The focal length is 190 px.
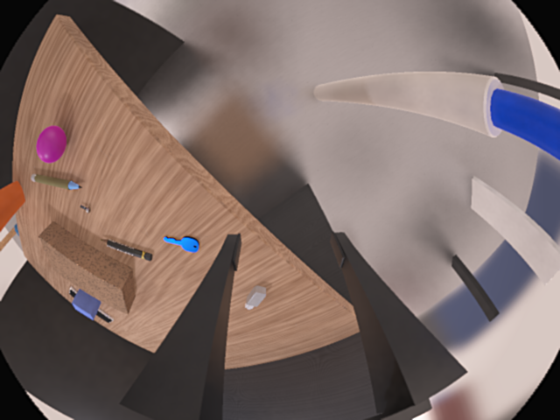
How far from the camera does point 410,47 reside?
0.69 meters

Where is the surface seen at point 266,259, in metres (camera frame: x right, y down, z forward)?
(-0.016, 0.060, 0.229)

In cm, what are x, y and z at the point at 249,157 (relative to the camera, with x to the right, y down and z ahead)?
(-16.6, -29.1, 103.4)

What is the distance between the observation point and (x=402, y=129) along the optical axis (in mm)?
992

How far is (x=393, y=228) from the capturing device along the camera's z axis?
1429 mm

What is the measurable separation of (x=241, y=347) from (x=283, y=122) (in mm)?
983

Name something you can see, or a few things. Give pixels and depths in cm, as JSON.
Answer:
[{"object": "block", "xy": [86, 304], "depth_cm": 23.8}, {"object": "box", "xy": [89, 268], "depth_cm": 17.4}, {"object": "marker", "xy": [63, 182], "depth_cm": 13.2}, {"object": "key", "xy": [185, 242], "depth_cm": 20.2}, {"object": "plug", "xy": [255, 297], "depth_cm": 24.8}, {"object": "pencil", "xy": [128, 249], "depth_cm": 19.6}]

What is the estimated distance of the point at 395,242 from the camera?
1.53 metres

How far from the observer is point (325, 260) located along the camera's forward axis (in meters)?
0.68

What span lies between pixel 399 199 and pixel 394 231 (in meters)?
0.31

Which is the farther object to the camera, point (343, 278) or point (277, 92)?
point (277, 92)

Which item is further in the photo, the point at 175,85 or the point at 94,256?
the point at 175,85

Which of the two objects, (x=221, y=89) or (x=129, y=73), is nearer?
(x=129, y=73)

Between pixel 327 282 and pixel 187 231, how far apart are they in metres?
0.53

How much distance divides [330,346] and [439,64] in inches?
66.59

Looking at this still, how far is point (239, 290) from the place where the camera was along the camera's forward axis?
0.26 meters

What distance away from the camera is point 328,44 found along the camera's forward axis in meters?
0.72

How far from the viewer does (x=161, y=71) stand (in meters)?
0.71
